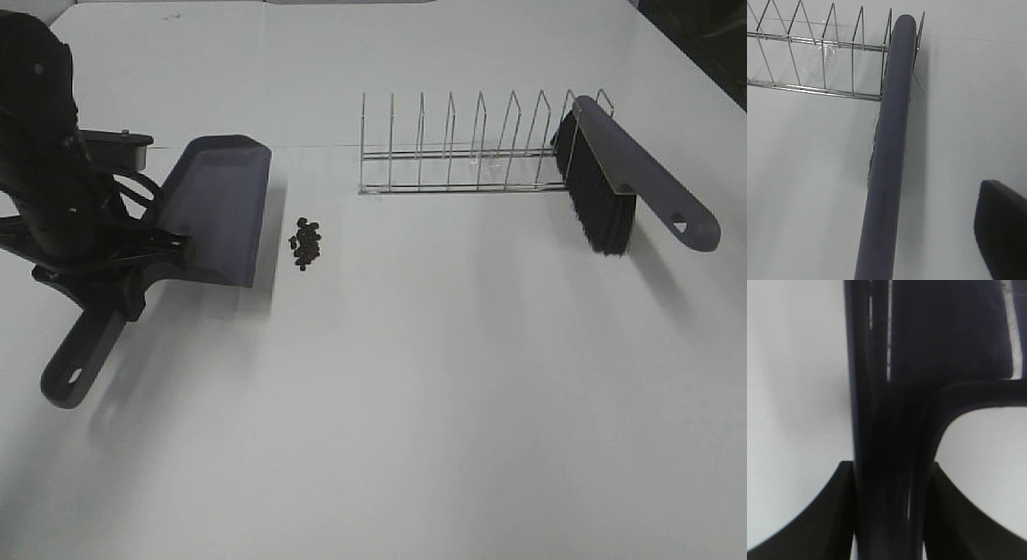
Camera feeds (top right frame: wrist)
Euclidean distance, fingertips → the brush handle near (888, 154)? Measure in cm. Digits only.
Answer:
21
